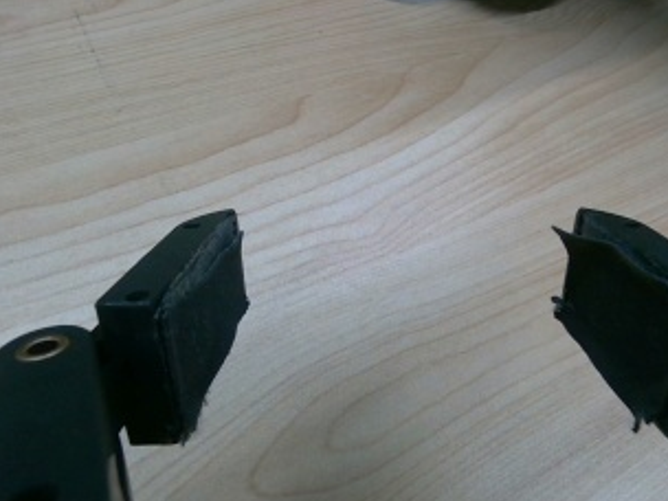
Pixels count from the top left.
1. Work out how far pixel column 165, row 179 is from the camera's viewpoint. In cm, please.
Depth: 17.7 cm.
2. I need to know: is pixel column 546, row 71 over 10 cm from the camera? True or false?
True
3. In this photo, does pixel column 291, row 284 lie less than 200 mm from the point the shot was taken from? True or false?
True
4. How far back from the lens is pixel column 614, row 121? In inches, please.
Maybe 8.4 in.
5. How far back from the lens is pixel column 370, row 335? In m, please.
The camera is 0.148 m from pixel column 370, row 335.
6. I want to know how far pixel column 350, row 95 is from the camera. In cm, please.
I'd say 20.9 cm.
